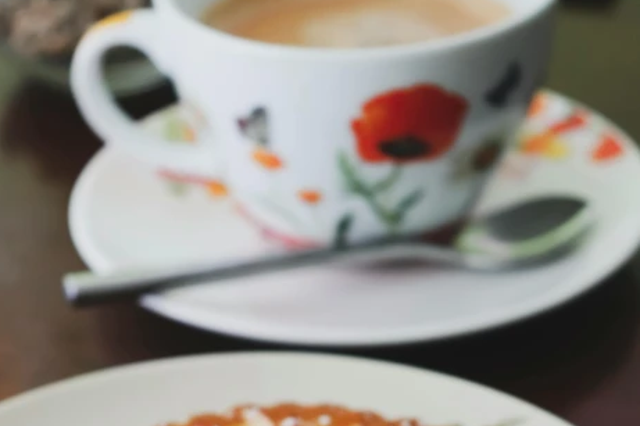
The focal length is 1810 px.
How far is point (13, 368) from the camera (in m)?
0.455
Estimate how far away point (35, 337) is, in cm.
46.6
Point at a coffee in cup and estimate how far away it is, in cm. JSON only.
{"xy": [350, 13], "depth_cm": 49.2}
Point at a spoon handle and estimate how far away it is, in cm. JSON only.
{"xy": [243, 269], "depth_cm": 45.5}
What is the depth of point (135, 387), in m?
0.420
